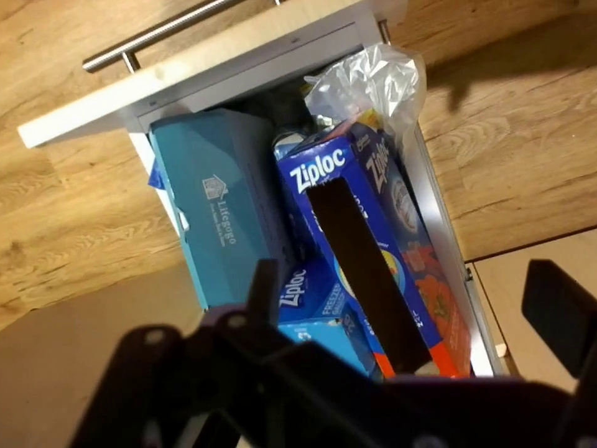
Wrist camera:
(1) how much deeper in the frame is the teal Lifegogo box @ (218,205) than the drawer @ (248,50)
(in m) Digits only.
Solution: 0.150
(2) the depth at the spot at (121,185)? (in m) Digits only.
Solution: 1.069
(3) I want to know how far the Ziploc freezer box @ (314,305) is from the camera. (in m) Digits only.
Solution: 0.402
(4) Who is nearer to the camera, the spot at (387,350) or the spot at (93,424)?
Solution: spot at (93,424)
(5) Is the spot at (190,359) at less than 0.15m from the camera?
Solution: Yes.
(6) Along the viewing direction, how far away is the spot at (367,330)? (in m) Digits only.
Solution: 0.383
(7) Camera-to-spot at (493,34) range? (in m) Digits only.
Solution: 0.919
